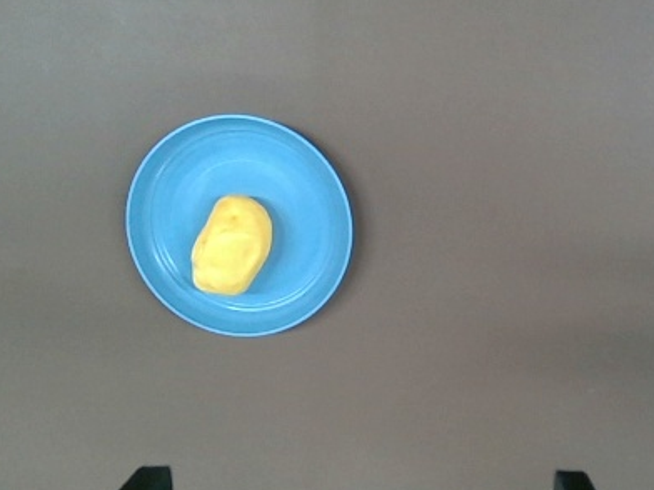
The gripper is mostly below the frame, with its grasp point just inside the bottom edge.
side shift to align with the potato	left by 0.137 m
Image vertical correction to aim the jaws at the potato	up
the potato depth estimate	0.548 m
